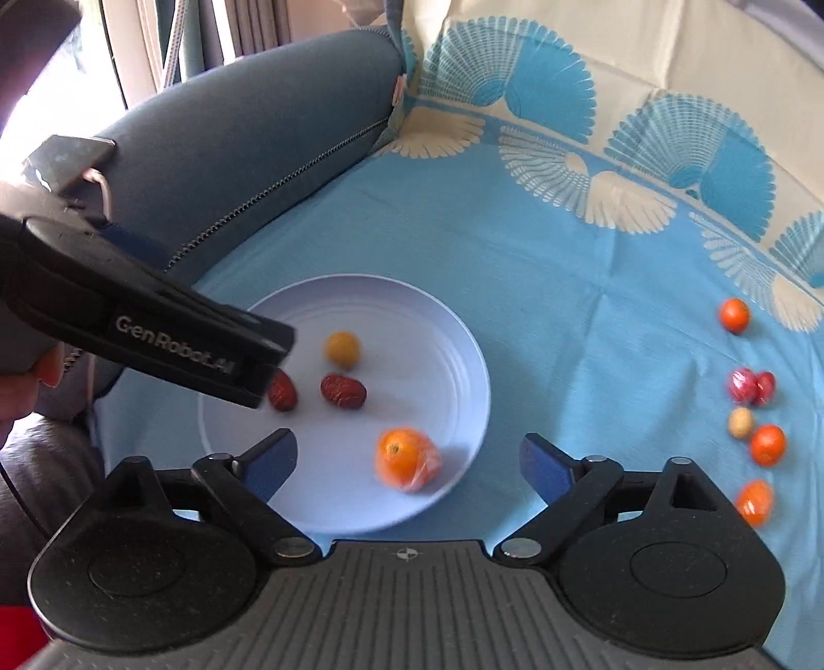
Q: Range to the orange fruit at (x=407, y=459)? In centimetres, please.
A: 20.9 centimeters
Q: How wide is the orange fruit at (x=407, y=459), so I know how far to open the claw? In centimetres, please.
A: 3.8 centimeters
